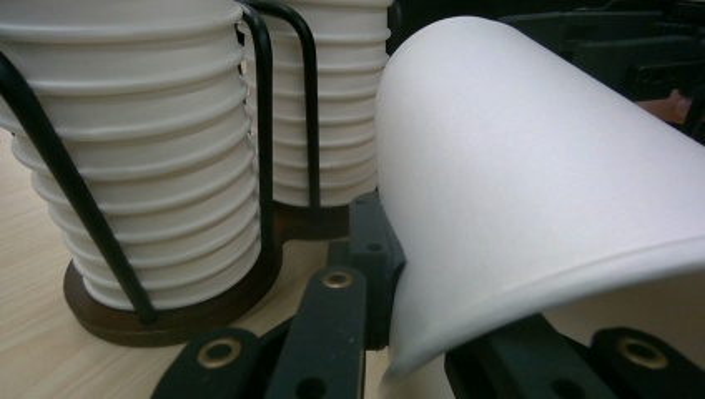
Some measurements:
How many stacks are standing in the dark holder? Two stacks
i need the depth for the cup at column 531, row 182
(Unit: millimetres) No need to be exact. around 58 mm
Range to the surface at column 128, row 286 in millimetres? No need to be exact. around 145 mm
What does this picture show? A dark gripper is holding a tilted white paper cup next to stacks of white cups in a holder with black rods and a brown base, on a light wooden surface.
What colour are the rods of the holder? Black
